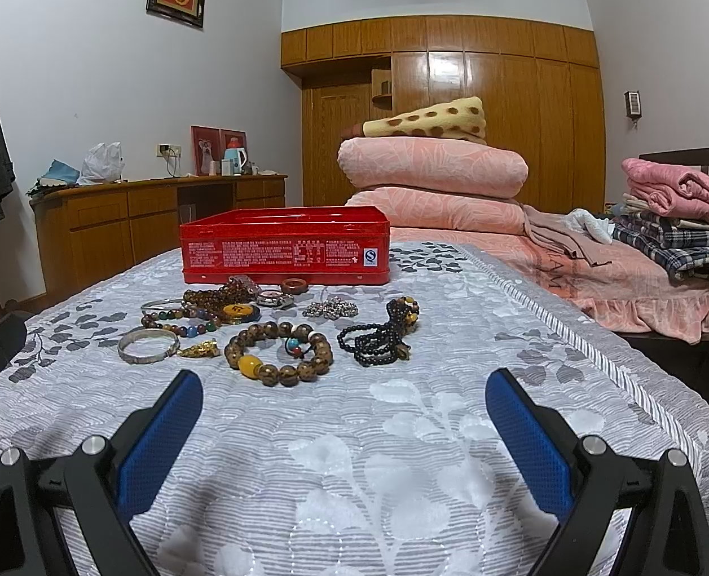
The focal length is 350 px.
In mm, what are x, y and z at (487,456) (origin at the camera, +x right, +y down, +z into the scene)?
(56, 72, 127)

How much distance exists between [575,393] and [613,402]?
0.03 metres

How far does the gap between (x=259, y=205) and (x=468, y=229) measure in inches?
79.96

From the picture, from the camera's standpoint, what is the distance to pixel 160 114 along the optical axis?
6.618ft

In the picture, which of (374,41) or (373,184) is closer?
(373,184)

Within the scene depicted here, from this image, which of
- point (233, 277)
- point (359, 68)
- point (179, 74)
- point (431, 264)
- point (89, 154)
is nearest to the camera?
point (233, 277)

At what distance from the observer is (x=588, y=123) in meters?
2.64

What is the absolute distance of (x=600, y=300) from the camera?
2.588 ft

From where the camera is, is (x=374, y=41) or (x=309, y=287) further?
(x=374, y=41)

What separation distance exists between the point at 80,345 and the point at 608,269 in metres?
1.08

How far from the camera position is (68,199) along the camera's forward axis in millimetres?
1131

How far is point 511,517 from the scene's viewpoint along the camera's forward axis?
0.10m

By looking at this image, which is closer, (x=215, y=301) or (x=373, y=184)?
(x=215, y=301)

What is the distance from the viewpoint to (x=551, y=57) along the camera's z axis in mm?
2544

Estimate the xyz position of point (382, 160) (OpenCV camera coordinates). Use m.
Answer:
(0.093, -0.418, 1.089)

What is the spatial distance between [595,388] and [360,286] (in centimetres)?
26.1

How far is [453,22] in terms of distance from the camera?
272.6 cm

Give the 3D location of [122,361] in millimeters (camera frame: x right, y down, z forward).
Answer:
(-159, 52, 197)

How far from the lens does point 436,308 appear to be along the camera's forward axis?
1.017 feet

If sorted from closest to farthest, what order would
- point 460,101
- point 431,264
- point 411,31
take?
point 431,264 → point 460,101 → point 411,31

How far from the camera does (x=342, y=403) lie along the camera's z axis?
0.17 metres

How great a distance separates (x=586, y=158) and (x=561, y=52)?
3.841 feet

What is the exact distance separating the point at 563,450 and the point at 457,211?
3.534ft
